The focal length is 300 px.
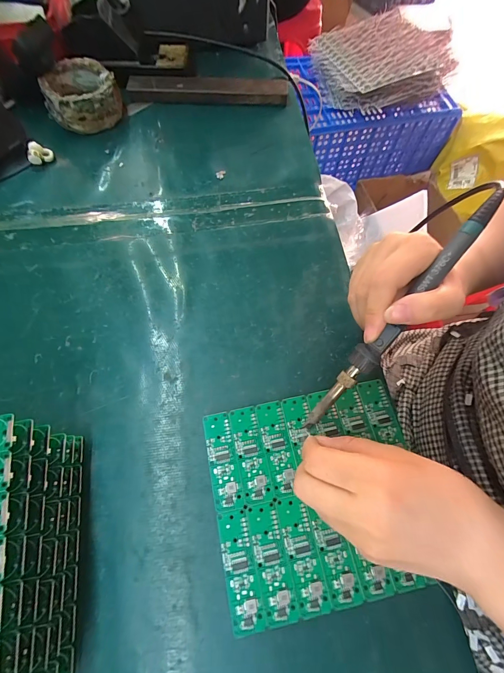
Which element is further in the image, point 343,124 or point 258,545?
point 343,124

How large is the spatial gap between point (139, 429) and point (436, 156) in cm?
128.1

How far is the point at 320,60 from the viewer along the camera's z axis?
2.978ft

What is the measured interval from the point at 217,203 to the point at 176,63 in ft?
0.697

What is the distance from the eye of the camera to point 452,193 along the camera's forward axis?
102.2 centimetres

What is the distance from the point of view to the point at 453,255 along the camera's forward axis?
198mm

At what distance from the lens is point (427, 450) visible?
0.330 meters

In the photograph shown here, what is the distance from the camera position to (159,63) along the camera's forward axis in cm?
38.7

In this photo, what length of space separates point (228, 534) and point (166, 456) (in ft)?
0.241

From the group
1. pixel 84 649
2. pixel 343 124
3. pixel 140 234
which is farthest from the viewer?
pixel 343 124

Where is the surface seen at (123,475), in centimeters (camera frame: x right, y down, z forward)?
(-9.9, 10.8, 23.4)

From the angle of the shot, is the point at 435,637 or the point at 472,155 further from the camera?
the point at 472,155

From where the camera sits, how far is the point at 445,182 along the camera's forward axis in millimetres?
1016

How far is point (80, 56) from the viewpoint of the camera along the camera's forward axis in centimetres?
35.2

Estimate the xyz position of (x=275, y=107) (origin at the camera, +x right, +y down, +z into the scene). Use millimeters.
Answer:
(31, -302, 399)

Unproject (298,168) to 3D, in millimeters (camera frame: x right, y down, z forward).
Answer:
(56, -201, 363)

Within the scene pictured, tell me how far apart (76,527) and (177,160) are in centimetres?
37.5

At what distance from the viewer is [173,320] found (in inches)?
11.22

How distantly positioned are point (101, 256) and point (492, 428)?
14.84 inches

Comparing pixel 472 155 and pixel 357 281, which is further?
pixel 472 155

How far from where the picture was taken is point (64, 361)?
10.53 inches

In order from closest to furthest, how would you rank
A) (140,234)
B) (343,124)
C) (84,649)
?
(84,649) → (140,234) → (343,124)

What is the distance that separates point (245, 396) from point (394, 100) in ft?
3.454
